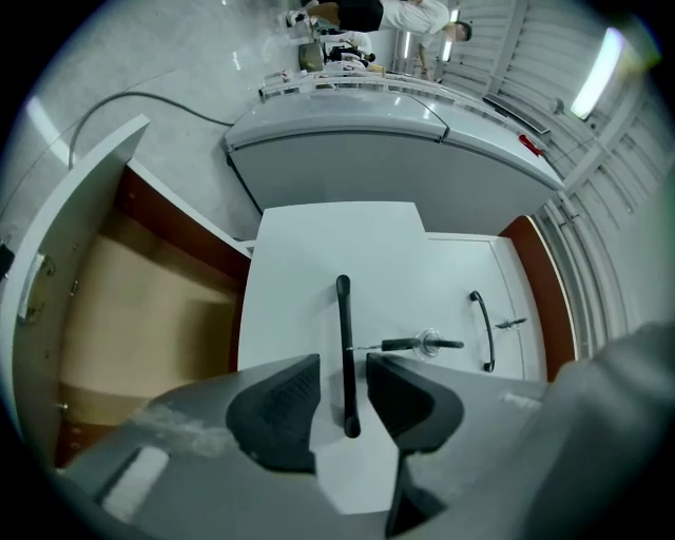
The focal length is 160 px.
The surface at [285, 215] is at a depth of 155 mm.
The distance from the camera to the surface at [220, 263] is 238 mm.
The direct distance between the surface at [220, 263] and the surface at [268, 336] works out to 202 mm.
